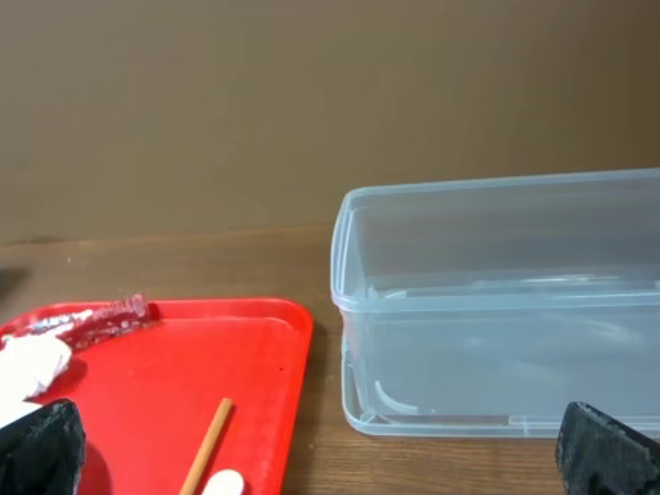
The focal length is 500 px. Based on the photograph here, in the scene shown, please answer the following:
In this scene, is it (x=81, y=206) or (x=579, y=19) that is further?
(x=81, y=206)

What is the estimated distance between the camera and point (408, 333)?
0.959 ft

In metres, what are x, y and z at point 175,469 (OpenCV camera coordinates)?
(-0.097, 0.140, 0.310)

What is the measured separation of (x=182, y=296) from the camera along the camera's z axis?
0.507 m

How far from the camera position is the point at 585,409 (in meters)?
0.088

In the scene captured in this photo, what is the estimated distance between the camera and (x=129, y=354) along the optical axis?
0.423m

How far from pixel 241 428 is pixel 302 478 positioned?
0.059 meters

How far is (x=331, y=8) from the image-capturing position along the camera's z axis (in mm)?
511

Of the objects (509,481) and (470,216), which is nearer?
(509,481)

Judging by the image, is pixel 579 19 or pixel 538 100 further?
pixel 538 100

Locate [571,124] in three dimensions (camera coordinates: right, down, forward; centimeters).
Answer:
(26.4, -13.4, 54.3)

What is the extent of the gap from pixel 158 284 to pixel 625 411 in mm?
437

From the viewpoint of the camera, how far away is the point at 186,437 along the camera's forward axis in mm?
333

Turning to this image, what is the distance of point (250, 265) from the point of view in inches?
21.72

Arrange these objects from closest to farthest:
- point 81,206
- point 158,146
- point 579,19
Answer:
1. point 579,19
2. point 158,146
3. point 81,206

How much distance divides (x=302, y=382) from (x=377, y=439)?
3.06 inches

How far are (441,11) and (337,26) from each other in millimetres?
107

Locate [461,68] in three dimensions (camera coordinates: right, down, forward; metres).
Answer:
(0.140, -0.190, 0.527)

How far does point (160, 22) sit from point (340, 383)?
0.428 m

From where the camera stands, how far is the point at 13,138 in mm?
614

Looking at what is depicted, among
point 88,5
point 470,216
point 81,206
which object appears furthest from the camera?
point 81,206

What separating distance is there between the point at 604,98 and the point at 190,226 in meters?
0.506

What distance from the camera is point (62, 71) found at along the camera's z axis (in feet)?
1.864
